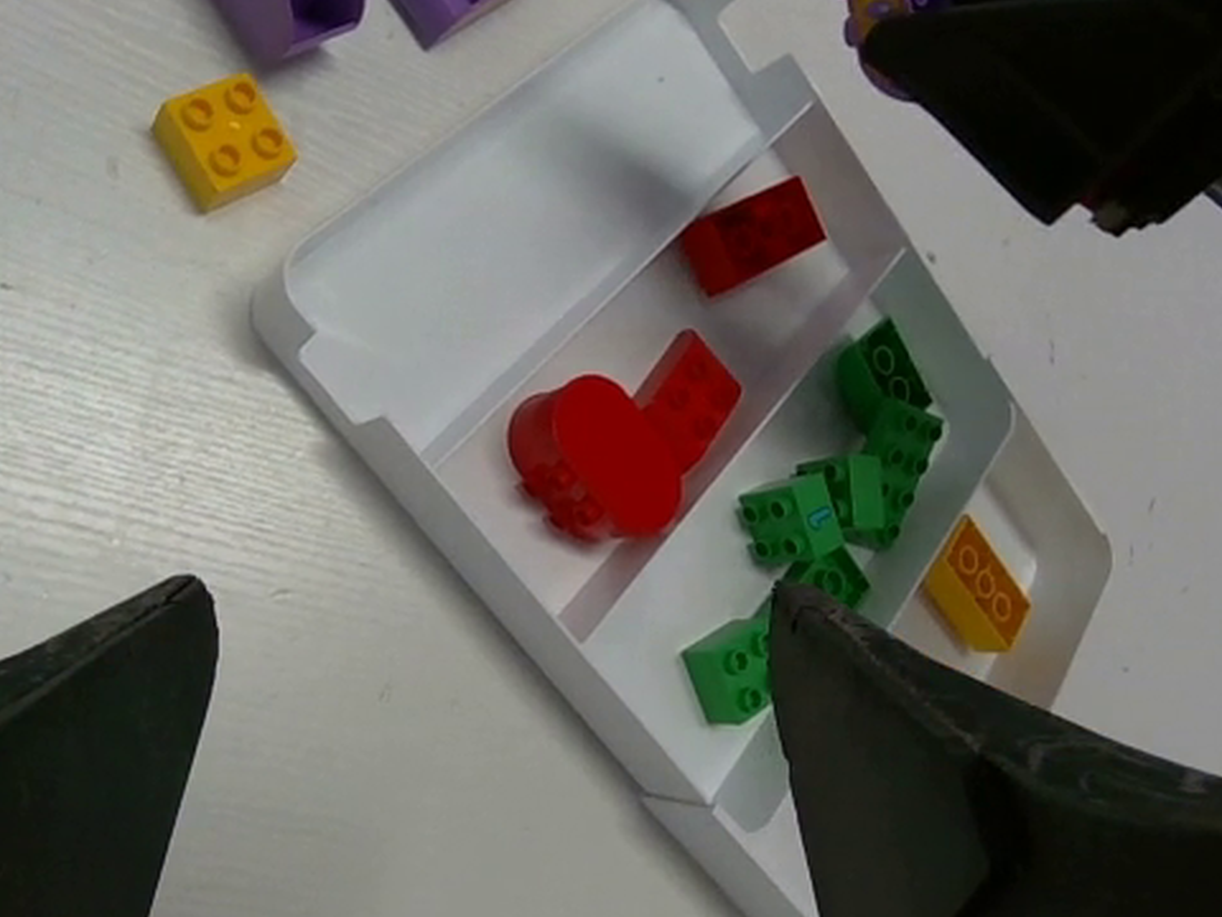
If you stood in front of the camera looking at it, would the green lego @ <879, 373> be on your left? Yes.
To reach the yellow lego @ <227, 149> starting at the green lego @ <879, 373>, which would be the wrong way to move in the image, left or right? Right.
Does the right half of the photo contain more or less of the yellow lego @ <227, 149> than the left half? Less.
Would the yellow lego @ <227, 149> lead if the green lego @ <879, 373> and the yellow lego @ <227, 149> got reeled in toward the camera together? Yes.
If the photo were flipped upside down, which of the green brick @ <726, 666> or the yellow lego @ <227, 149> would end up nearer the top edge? The green brick.
